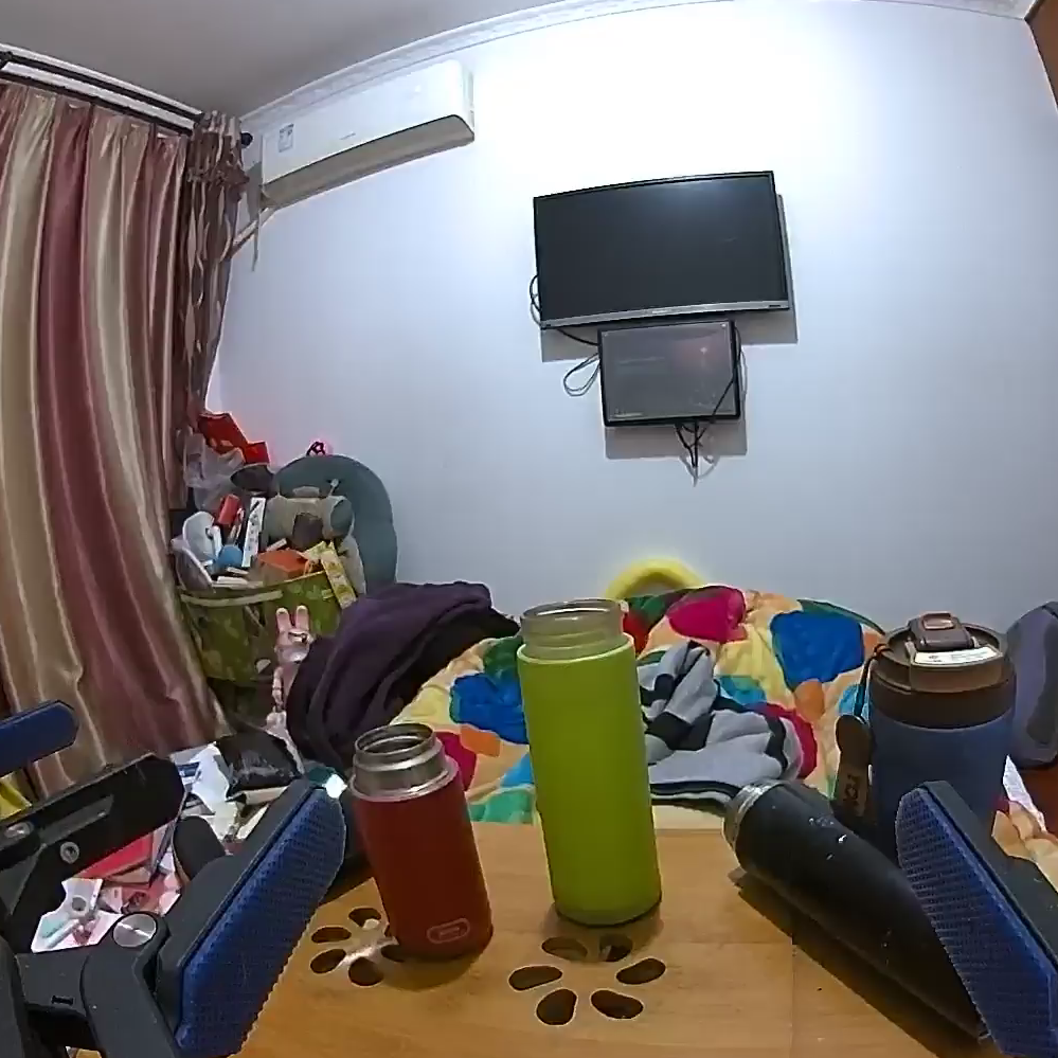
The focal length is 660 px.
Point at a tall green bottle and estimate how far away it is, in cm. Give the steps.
Pixel: (575, 650)
Endpoints: (533, 769), (645, 757)
Size in pixels = sqrt((645 - 533)^2 + (769 - 757)^2) = 113 px
Physical size: about 6.0 cm
Depth = focal length * physical size / size in pixels = 660 * 6.0 / 113 = 35.0 cm
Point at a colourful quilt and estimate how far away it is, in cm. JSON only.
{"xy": [792, 660], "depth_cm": 102.0}
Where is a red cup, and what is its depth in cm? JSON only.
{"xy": [405, 784], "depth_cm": 30.3}
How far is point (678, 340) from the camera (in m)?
1.79
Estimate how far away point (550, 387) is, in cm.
195.4
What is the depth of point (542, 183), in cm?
178.5
